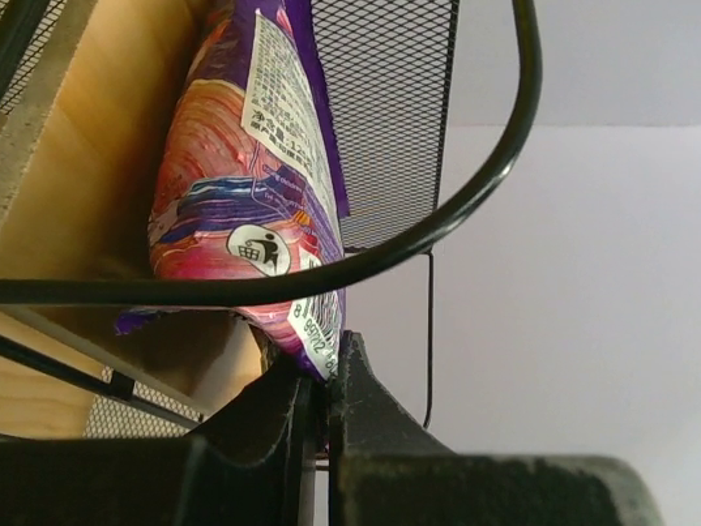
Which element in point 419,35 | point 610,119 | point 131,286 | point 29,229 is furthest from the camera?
point 610,119

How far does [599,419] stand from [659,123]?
42.0 centimetres

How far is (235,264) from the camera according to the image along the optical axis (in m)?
0.092

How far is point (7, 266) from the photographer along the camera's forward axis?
0.083m

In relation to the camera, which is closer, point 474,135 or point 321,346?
point 321,346

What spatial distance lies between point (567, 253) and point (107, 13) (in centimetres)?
66.8

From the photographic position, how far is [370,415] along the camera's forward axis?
85 millimetres

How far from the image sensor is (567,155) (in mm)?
715

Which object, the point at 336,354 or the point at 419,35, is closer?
the point at 336,354

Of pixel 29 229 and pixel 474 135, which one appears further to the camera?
pixel 474 135

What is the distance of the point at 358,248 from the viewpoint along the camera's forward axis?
389 mm

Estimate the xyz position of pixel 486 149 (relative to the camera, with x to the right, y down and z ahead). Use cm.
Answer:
(19.6, -16.4, 72.9)

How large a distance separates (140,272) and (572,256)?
0.654 meters

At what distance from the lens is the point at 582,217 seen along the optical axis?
689mm

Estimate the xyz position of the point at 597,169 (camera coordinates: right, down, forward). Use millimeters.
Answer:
(346, -132, 705)

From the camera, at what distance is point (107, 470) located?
0.032 m

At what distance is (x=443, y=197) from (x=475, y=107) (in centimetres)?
12.9

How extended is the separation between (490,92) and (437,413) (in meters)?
0.417

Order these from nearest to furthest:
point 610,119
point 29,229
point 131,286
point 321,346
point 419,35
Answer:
point 131,286 → point 29,229 → point 321,346 → point 419,35 → point 610,119

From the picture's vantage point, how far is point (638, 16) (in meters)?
0.510

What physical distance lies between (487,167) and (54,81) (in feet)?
0.262

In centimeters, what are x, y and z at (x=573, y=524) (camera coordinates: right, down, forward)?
(1.3, 1.6, 3.0)

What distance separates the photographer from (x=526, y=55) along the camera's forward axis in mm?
79
